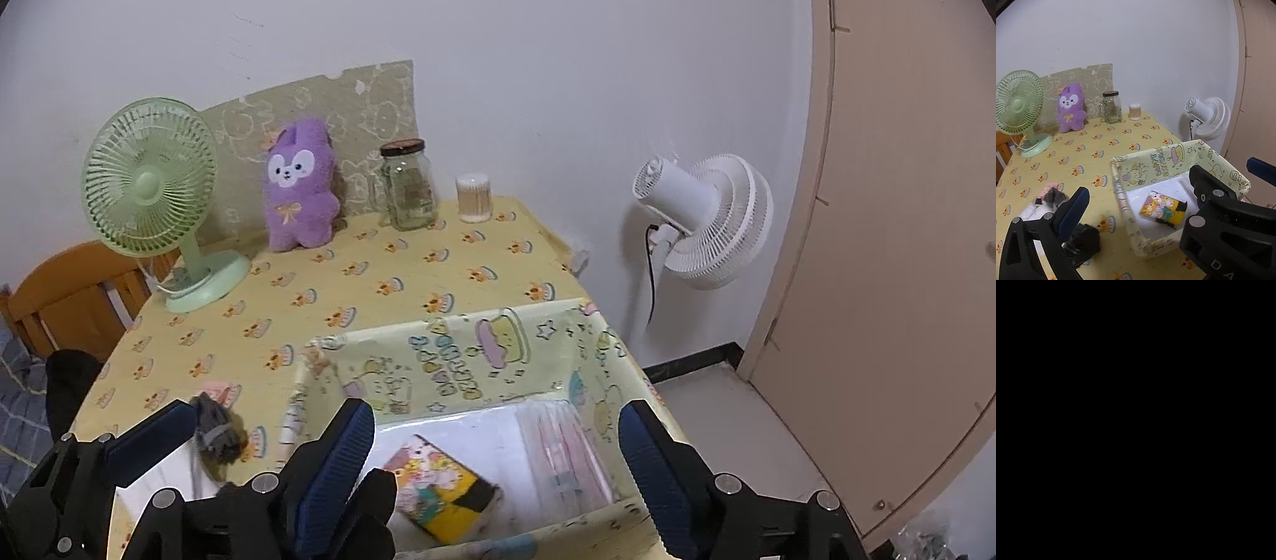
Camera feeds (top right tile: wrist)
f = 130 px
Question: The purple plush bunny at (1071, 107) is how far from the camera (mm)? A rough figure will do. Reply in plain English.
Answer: It's about 523 mm away.

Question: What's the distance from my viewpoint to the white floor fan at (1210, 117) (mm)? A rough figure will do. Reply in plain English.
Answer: 692 mm.

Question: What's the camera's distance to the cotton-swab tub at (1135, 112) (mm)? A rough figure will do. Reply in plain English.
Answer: The depth is 618 mm.

